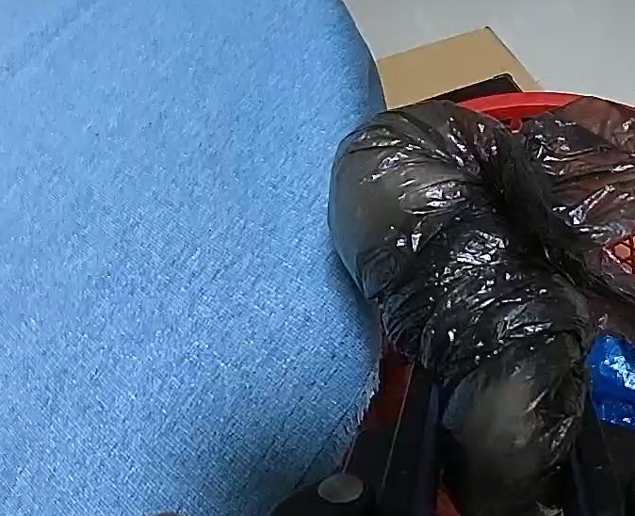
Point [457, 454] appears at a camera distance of 4 in.
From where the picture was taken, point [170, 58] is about 11 in away.
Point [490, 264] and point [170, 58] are 9 in apart.
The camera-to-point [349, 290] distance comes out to 8 in.
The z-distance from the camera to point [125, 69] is 11 in.
